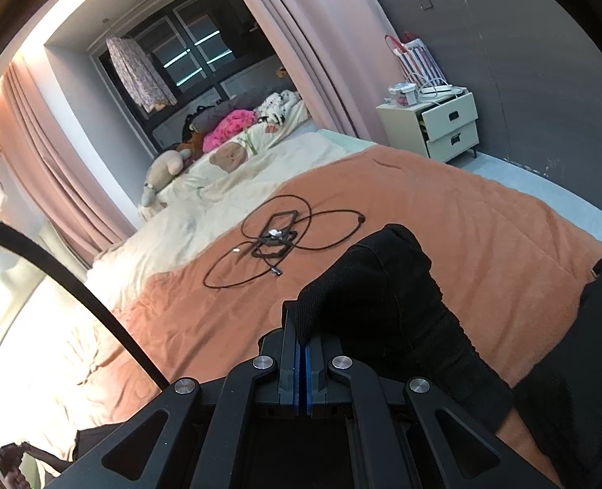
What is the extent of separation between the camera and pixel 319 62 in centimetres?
101.6

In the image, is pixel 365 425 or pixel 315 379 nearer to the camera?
pixel 365 425

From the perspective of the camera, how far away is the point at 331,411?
69 mm

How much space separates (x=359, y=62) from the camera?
1.031 m

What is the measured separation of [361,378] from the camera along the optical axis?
0.234 ft

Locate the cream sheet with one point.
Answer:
[206, 217]

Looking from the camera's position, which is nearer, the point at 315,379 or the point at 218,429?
the point at 218,429

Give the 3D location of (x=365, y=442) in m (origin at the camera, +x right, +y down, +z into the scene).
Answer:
(0.016, 0.048, 0.047)

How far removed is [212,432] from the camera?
0.049m

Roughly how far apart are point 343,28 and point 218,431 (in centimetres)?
145.4

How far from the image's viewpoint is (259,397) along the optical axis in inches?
2.67

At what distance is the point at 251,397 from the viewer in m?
0.064

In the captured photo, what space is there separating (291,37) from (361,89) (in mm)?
442

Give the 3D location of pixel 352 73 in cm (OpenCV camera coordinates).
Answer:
(25.5, -85.2, 105.8)

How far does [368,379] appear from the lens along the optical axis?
0.071 meters

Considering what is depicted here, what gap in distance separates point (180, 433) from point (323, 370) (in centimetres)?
5.0

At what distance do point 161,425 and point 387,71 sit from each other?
1470mm

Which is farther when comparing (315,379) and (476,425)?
(315,379)
